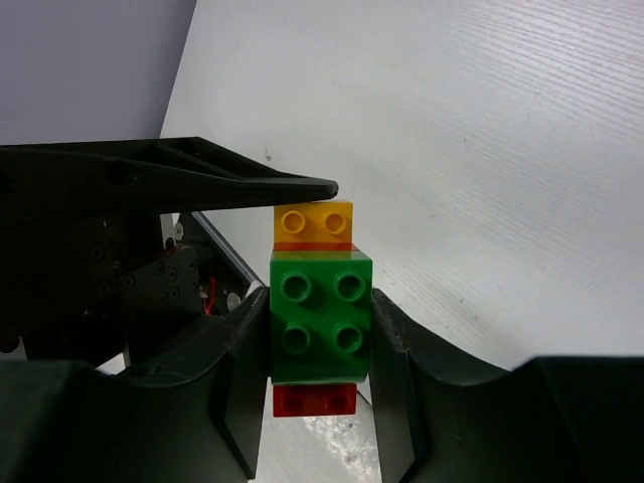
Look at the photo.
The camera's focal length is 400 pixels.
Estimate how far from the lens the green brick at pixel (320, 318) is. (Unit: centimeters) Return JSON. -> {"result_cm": 13}
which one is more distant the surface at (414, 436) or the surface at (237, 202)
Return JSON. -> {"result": "surface at (237, 202)"}
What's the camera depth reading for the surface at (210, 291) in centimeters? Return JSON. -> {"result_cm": 56}
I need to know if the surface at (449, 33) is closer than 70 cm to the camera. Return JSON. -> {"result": true}
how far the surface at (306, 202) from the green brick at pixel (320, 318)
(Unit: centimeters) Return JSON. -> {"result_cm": 5}
